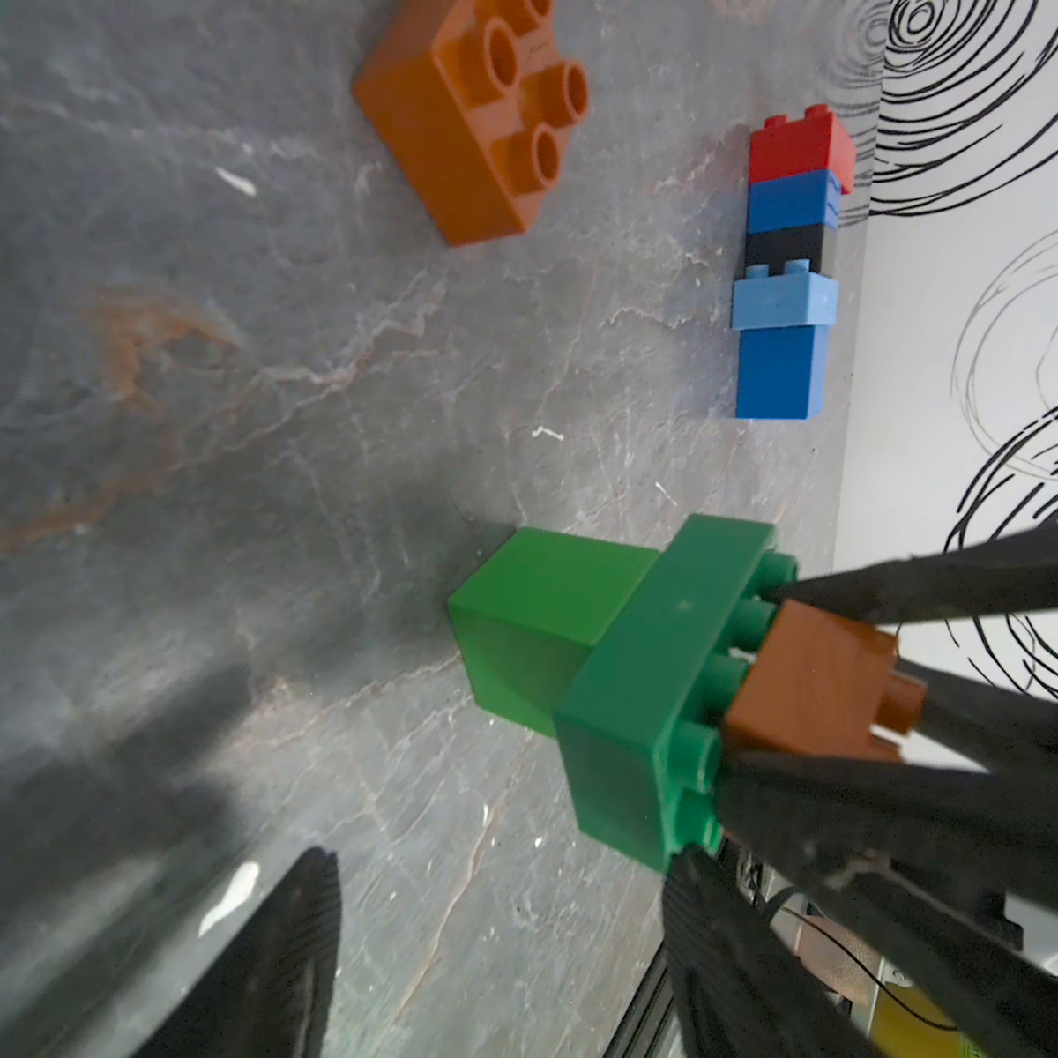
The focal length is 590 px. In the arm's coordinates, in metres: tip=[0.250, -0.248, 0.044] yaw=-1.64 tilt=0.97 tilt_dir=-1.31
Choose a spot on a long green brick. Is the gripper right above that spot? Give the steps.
Long green brick: at (637, 718)
Spot straight below the gripper: (349, 787)
Gap right in the picture ≈ 0.016 m
Gap up in the picture ≈ 0.022 m
Picture right, in the arm's axes = (cos(yaw), sin(yaw)) = (cos(-1.64), sin(-1.64)) = (-0.069, -0.998)
Picture up, in the arm's axes = (-sin(yaw), cos(yaw)) = (0.998, -0.069)
Move = gap right * picture right + gap up * picture up = 0.016 * (-0.069, -0.998) + 0.022 * (0.998, -0.069) = (0.021, -0.017) m
Target = tip + move = (0.250, -0.248) + (0.021, -0.017) = (0.271, -0.265) m
Length of the move = sqrt(0.021^2 + (-0.017)^2) = 0.027 m
Lined up (within 0.02 m)? 0.027 >= 0.02, so no
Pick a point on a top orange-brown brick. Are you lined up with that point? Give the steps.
Top orange-brown brick: at (466, 90)
Spot straight below the gripper: (349, 787)
Gap right in the picture ≈ 0.015 m
Gap up in the picture ≈ 0.114 m
Picture right, in the arm's axes = (cos(yaw), sin(yaw)) = (cos(-1.64), sin(-1.64)) = (-0.069, -0.998)
Picture up, in the arm's axes = (-sin(yaw), cos(yaw)) = (0.998, -0.069)
Move = gap right * picture right + gap up * picture up = 0.015 * (-0.069, -0.998) + 0.114 * (0.998, -0.069) = (0.113, -0.023) m
Target = tip + move = (0.250, -0.248) + (0.113, -0.023) = (0.363, -0.271) m
Length of the move = sqrt(0.113^2 + (-0.023)^2) = 0.115 m
Lined up (within 0.02 m)? 0.115 >= 0.02, so no
